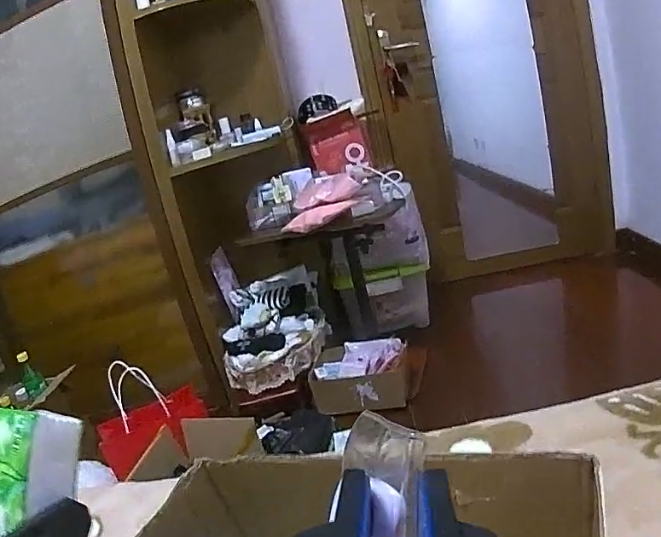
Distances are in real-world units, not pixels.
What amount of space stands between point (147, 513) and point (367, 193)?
36.76 inches

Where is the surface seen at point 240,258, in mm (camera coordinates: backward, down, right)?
(-1585, -33, -274)

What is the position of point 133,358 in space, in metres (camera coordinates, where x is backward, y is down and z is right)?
(-1.505, 0.254, -0.603)

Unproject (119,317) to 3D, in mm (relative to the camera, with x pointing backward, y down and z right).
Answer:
(-1480, 127, -631)

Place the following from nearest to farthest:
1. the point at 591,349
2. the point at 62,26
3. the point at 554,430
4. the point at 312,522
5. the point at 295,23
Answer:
the point at 312,522, the point at 554,430, the point at 62,26, the point at 591,349, the point at 295,23

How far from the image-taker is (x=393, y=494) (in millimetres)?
114

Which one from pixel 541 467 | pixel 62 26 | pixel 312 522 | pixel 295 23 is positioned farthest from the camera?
pixel 295 23

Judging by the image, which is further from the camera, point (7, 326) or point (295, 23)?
point (295, 23)

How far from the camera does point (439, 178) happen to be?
1908 mm

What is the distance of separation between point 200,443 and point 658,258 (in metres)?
1.70

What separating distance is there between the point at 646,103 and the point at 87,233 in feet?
6.16

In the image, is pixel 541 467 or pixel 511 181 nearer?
pixel 541 467

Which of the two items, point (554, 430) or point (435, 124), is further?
point (435, 124)

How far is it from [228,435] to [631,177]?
1768mm

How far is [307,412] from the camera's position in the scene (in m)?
1.20

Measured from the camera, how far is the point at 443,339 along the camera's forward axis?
63.51 inches

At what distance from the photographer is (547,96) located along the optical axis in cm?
180.5

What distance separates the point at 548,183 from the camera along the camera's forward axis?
1.96 meters

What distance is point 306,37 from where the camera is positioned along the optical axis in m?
1.75

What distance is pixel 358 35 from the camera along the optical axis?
5.743ft

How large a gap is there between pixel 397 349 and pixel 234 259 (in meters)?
0.58

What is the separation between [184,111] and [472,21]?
1.10m

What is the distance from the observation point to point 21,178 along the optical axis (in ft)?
4.23
